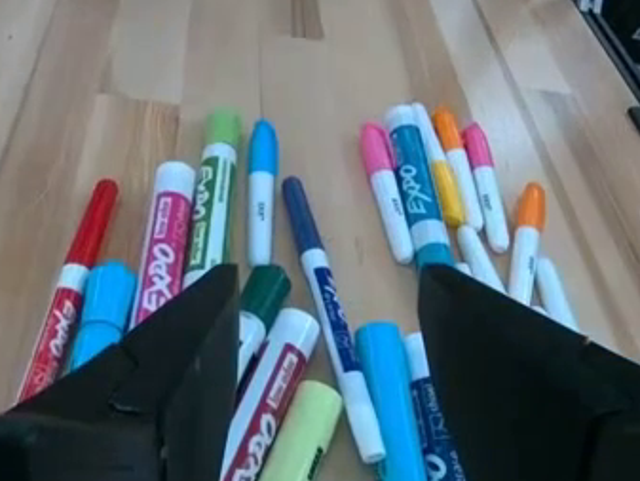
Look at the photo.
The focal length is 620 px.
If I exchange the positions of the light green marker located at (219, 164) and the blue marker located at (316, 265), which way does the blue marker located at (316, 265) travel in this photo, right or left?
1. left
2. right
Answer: 1
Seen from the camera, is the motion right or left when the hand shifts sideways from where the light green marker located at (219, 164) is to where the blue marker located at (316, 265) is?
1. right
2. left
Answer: 1
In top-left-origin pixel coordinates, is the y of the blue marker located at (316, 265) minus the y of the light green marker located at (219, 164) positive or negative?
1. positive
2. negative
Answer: 1
